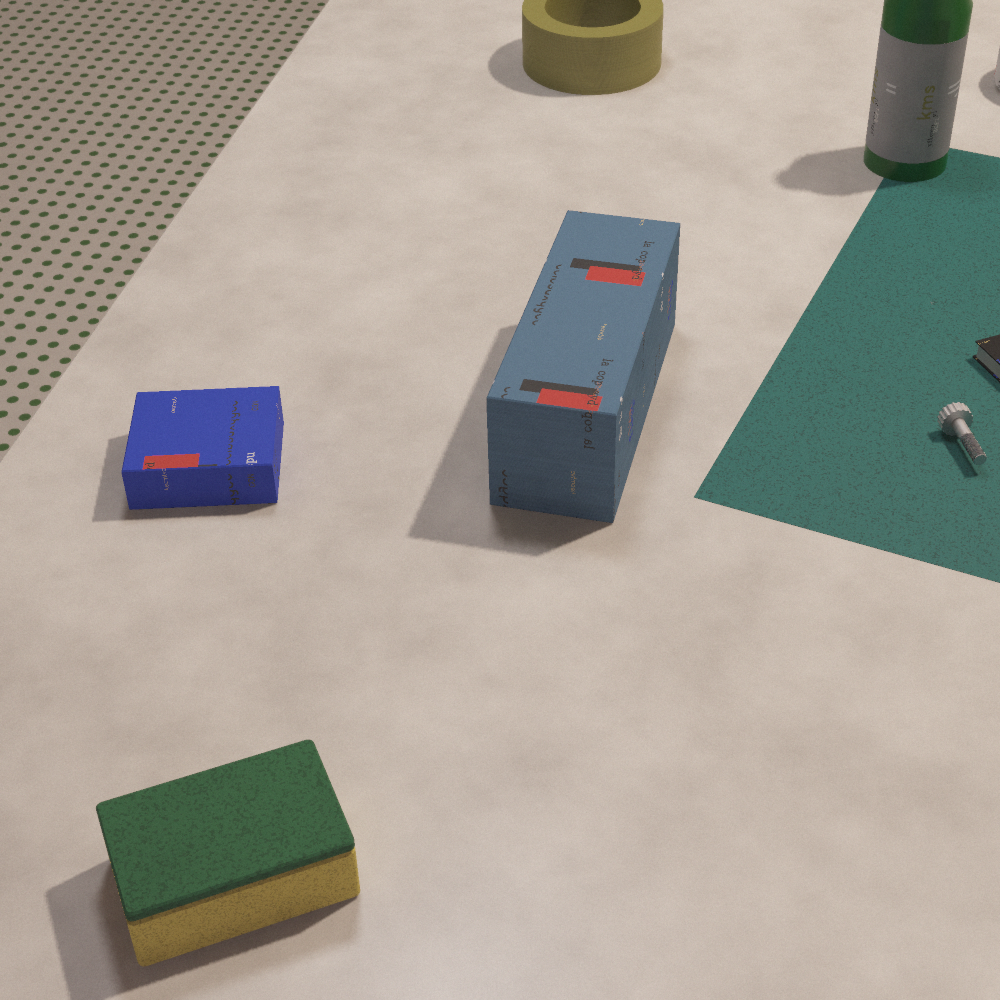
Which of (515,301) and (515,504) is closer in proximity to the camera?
(515,504)

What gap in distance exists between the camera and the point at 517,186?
123.1 centimetres

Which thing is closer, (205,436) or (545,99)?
(205,436)

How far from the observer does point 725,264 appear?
1147 millimetres

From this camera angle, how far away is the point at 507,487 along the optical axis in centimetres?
95.0

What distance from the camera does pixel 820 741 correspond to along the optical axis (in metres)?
0.824

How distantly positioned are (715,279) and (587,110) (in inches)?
9.90

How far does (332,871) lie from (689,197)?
0.640m

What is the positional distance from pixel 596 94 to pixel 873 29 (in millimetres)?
257

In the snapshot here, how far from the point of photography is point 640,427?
1.001m

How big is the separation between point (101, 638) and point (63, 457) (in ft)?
0.521

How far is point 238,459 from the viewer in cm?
95.2

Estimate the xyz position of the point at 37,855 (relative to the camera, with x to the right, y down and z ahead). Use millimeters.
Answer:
(-212, 163, 781)

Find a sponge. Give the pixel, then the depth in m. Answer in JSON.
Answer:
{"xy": [228, 851], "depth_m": 0.732}

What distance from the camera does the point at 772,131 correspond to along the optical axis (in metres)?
1.285

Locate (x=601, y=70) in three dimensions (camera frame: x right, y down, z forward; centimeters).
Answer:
(7.9, -33.3, 132.3)

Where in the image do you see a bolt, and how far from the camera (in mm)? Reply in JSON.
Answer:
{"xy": [959, 426], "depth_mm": 987}

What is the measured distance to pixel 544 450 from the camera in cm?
92.6

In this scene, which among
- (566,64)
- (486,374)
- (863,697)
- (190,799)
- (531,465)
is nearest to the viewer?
(190,799)
